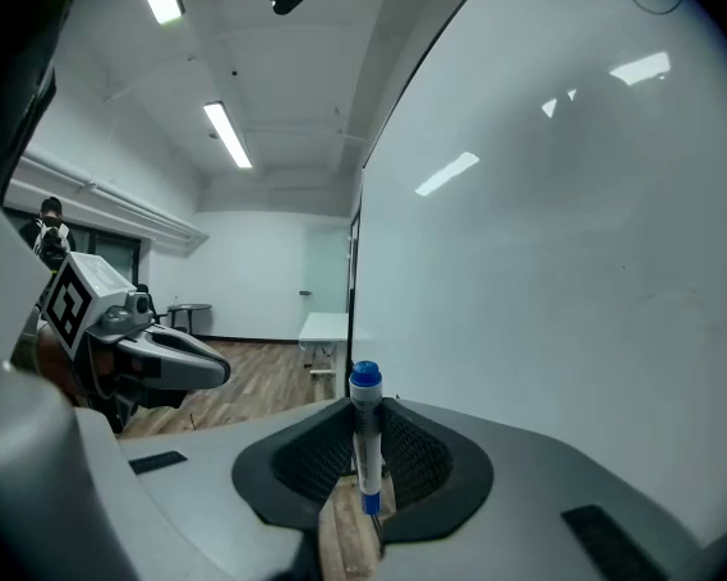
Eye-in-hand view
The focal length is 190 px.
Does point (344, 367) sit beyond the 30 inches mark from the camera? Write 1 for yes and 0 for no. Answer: 1
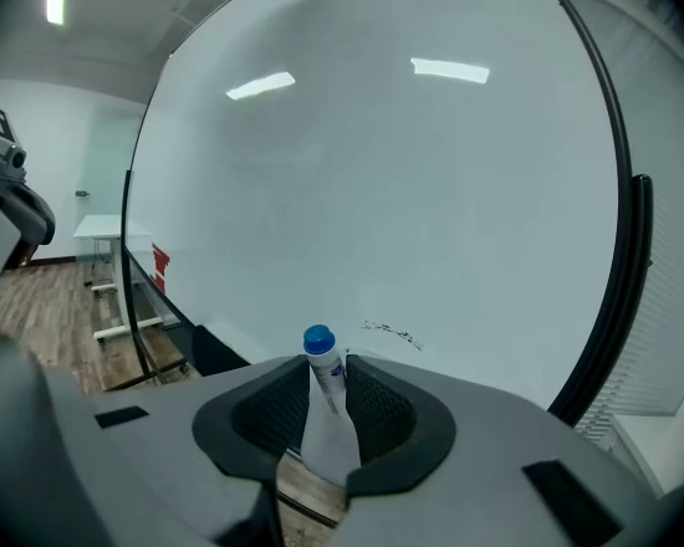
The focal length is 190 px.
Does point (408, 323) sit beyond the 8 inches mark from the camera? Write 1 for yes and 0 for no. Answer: 0
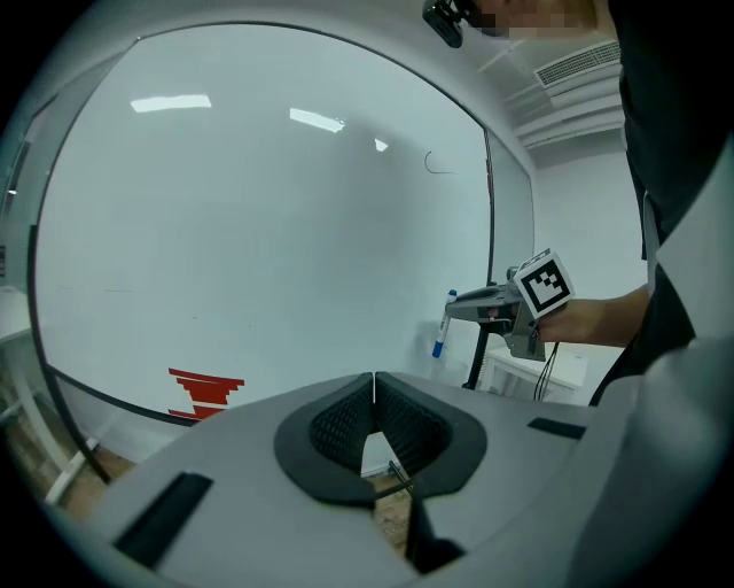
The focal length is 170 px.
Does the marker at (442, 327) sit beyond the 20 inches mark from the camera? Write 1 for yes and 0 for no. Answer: 0
